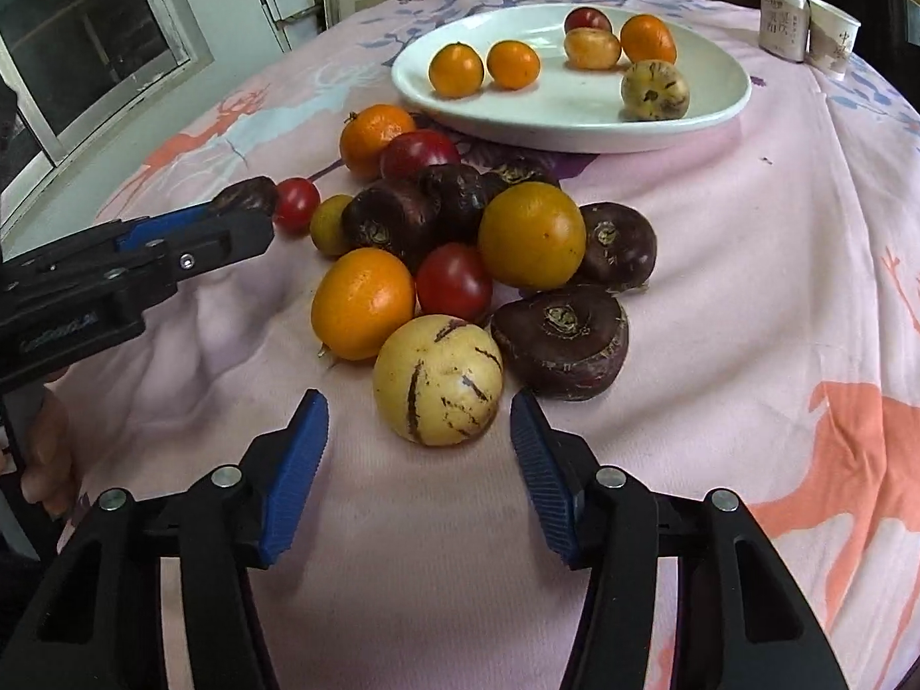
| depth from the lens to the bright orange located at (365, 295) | 14 centimetres |
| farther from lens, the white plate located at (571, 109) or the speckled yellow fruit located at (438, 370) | the white plate |
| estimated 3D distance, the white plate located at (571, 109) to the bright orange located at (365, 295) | 19 centimetres |
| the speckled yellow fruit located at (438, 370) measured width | 4 centimetres |
